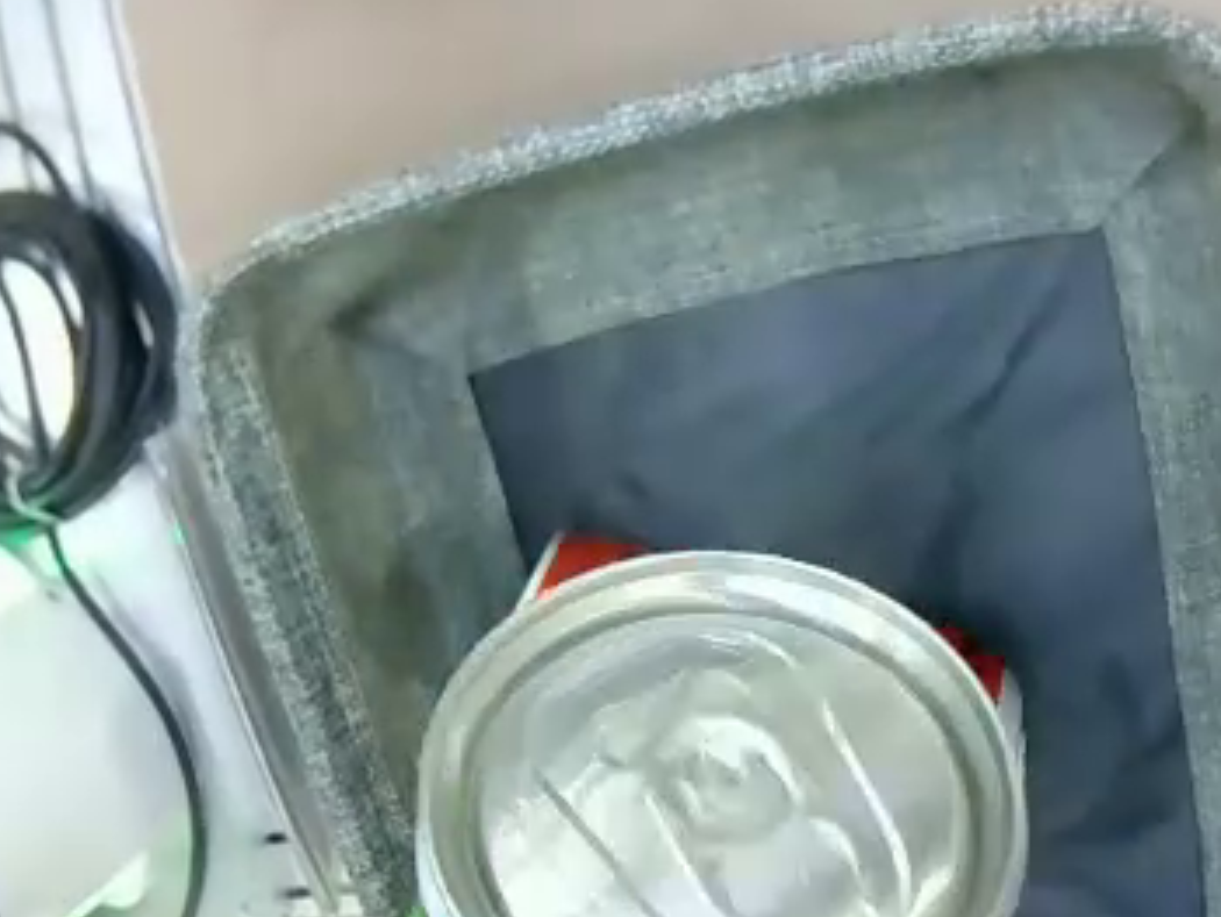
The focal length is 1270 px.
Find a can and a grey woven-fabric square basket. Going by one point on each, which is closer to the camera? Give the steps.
Can: at (720, 873), depth ≈ 11.0 cm
Grey woven-fabric square basket: at (1114, 127), depth ≈ 25.6 cm
Comparison: 11.0 < 25.6
Closer to the camera: can
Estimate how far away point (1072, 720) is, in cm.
31.2
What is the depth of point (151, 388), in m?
0.478
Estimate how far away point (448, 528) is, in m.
0.321
